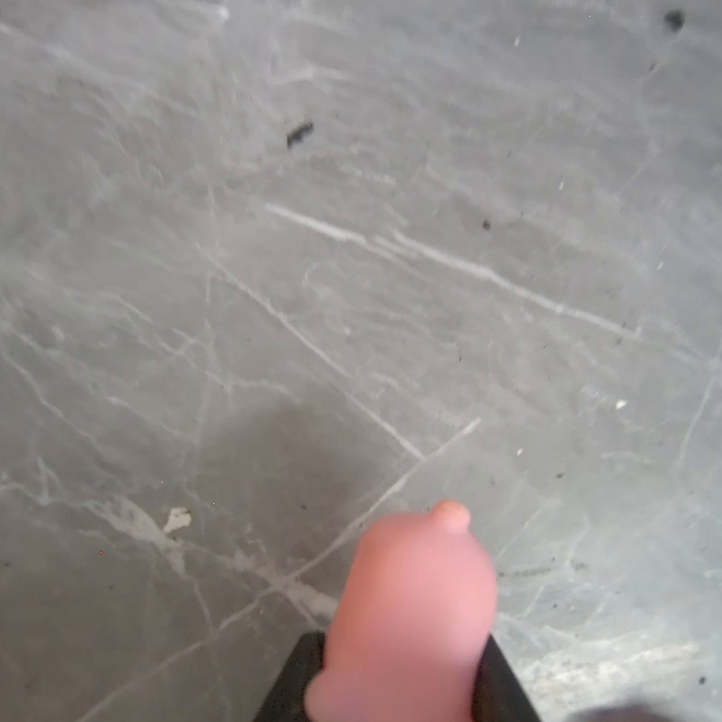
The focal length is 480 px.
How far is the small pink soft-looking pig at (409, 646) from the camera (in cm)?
8.2
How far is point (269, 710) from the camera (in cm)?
7.2
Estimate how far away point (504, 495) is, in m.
0.144
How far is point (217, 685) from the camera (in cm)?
12.9
